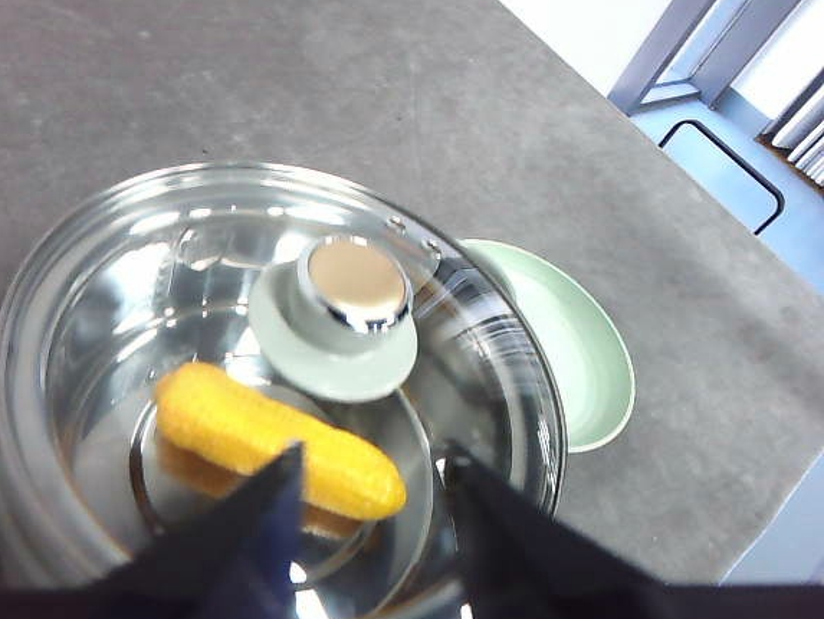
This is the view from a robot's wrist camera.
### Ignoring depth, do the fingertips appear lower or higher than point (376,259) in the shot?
In the shot, the fingertips appear lower than point (376,259).

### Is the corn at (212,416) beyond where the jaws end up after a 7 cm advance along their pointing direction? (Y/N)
Y.

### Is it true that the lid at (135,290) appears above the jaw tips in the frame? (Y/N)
Y.

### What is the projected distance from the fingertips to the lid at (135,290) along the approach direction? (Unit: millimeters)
About 179 mm.

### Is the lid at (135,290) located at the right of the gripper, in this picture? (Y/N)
N.

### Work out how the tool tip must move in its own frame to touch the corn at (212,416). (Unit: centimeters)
It's 7.4 cm to the left, 7.0 cm down and 15.2 cm forward in the gripper's frame.

